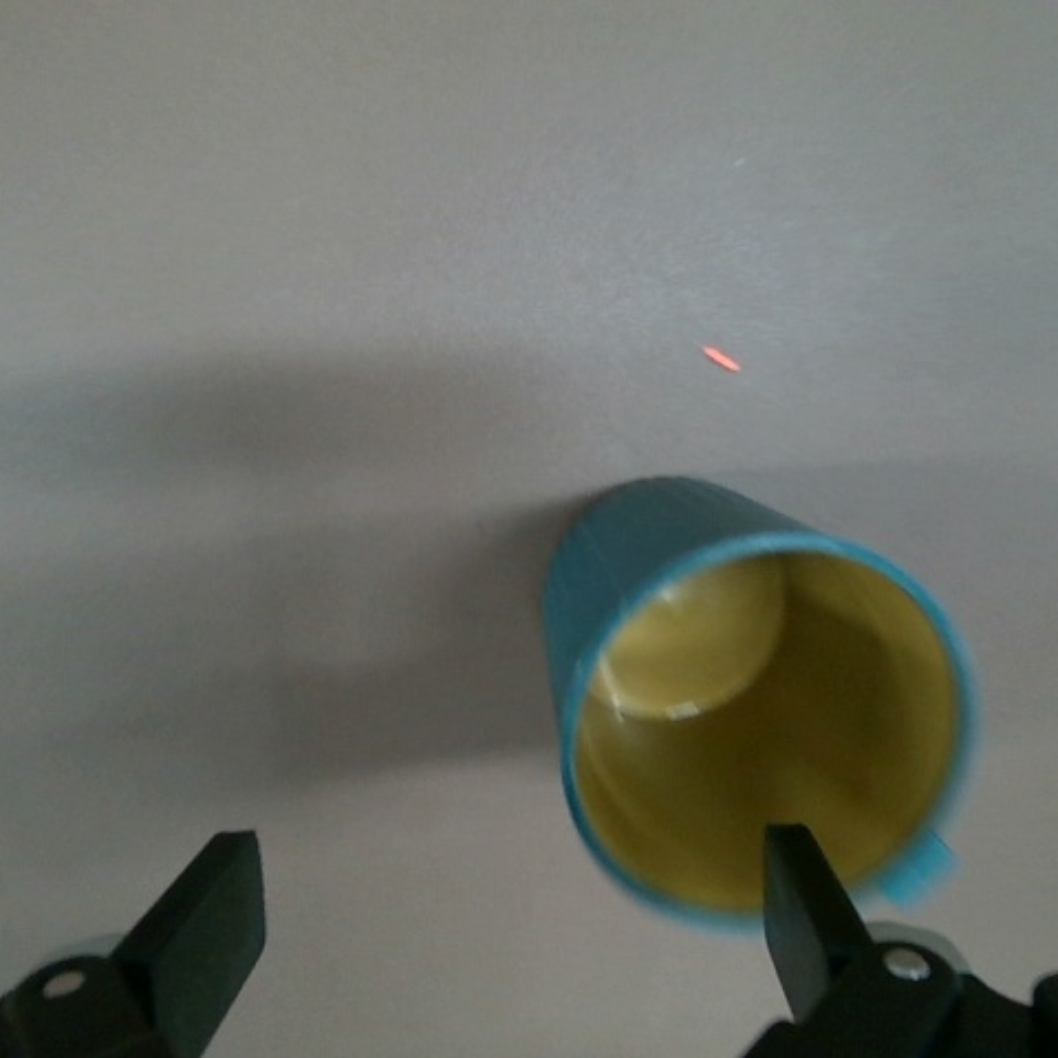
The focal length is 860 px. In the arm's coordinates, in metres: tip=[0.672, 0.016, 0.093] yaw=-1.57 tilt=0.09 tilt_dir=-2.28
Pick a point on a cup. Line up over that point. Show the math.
Cup: pixel (763, 706)
Where the gripper would land: (508, 678)
Gap right in the image ≈ 0.073 m
Gap up in the image ≈ -0.006 m
Image right, in the arm's axes = (cos(yaw), sin(yaw)) = (cos(-1.57), sin(-1.57)) = (0.001, -1.000)
Image up, in the arm's axes = (-sin(yaw), cos(yaw)) = (1.000, 0.001)
Move = gap right * image right + gap up * image up = 0.073 * (0.001, -1.000) + (-0.006) * (1.000, 0.001) = (-0.006, -0.073) m
Target = tip + move = (0.672, 0.016) + (-0.006, -0.073) = (0.666, -0.057) m
Distance to move = sqrt((-0.006)^2 + (-0.073)^2) = 0.073 m
Lined up before moving (within 0.02 m)? 0.073 >= 0.02, so no
